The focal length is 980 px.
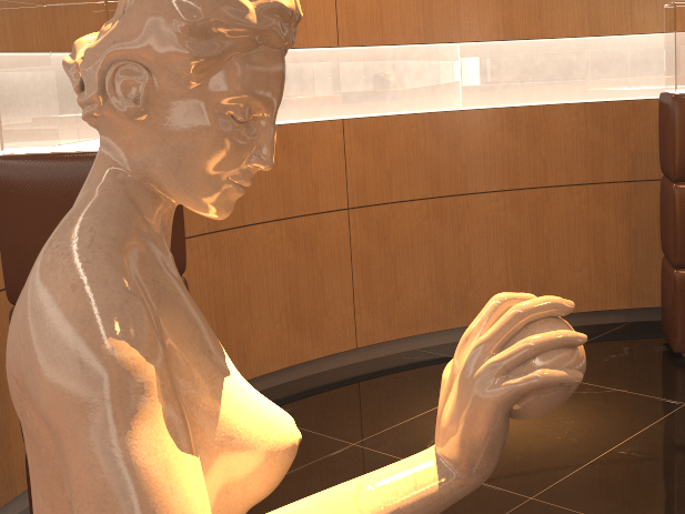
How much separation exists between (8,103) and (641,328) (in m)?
4.34

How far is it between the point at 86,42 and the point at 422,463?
20.6 inches

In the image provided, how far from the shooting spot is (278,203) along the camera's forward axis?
538 centimetres

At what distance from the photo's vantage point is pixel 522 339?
828 mm

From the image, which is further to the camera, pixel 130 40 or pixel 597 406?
pixel 597 406

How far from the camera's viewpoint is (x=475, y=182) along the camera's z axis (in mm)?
6001

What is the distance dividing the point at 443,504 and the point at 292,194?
464 centimetres

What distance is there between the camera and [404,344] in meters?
6.05

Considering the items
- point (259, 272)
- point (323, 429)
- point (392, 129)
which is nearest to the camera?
point (323, 429)

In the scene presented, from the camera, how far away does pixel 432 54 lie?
5787 millimetres

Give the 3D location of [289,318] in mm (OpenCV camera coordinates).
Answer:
(-293, 337, 5513)

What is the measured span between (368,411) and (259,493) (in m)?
4.16

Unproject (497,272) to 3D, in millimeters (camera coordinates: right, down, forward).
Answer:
(976, 98, 6141)

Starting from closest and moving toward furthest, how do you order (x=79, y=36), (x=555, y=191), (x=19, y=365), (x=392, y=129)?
(x=19, y=365)
(x=79, y=36)
(x=392, y=129)
(x=555, y=191)

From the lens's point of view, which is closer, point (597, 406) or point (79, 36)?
point (79, 36)

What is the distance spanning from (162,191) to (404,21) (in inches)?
193

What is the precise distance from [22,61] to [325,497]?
2.64 meters

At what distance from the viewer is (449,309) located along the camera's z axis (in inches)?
239

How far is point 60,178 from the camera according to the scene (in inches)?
124

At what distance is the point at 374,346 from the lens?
19.5ft

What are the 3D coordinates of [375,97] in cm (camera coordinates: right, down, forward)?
(19, -93, 567)

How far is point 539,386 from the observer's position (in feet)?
2.63

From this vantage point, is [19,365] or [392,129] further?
[392,129]
